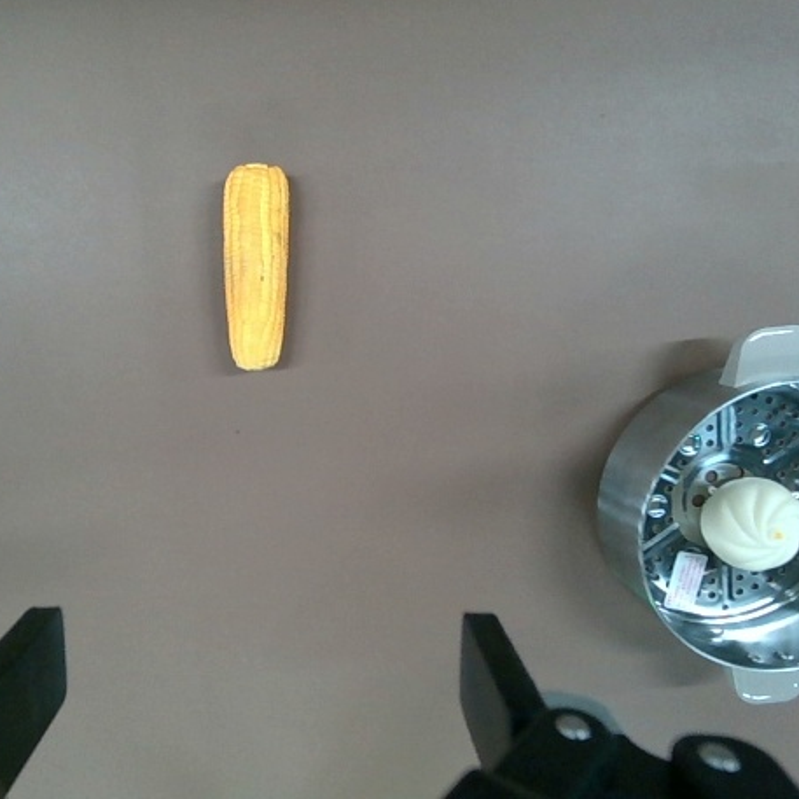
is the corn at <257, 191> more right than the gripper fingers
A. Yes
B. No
B.

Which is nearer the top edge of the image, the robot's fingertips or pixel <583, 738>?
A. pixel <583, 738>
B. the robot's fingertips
B.

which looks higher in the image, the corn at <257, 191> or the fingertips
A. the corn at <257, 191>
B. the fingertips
A.

